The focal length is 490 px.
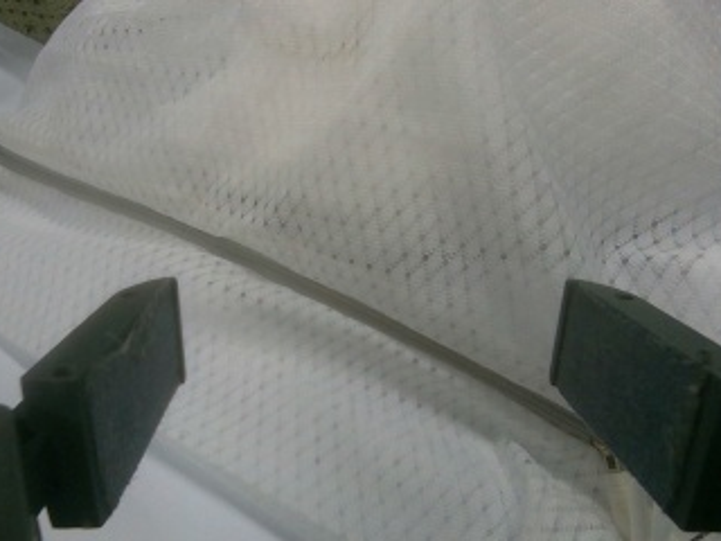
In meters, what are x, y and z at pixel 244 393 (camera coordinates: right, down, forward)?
(-0.043, 0.045, 0.176)

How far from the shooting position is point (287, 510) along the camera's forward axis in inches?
6.01

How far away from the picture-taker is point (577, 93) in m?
0.15

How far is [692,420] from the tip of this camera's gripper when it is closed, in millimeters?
64

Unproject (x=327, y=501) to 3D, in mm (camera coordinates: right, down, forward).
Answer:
(-10, 73, 153)

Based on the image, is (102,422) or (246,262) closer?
(102,422)

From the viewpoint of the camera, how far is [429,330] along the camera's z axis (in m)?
0.17

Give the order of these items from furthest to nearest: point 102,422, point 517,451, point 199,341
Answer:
point 199,341 → point 517,451 → point 102,422

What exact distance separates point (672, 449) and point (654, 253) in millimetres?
100

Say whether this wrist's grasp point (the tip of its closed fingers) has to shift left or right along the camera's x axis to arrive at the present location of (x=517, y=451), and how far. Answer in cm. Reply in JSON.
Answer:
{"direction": "right", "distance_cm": 4.8}

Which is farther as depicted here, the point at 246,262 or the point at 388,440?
the point at 246,262

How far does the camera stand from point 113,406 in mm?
67

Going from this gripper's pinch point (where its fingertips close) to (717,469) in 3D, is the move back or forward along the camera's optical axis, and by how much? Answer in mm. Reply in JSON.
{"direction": "back", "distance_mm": 44}

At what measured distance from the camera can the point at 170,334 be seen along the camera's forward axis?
90mm

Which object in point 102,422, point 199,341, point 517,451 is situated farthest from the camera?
point 199,341

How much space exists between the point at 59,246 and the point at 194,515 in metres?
0.15

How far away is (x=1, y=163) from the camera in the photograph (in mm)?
255

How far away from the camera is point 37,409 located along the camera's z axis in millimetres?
60

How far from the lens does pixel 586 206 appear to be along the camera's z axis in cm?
15.6

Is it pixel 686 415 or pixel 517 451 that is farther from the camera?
pixel 517 451

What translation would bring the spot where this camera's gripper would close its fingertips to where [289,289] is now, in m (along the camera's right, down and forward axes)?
(-0.027, 0.001, 0.074)

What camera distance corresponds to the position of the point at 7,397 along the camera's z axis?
0.18 metres

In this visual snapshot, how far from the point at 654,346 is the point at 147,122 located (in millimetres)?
212

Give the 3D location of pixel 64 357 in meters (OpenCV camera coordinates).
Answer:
(-0.041, 0.012, 0.064)

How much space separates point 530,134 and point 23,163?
0.25m

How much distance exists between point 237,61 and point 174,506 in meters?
0.17
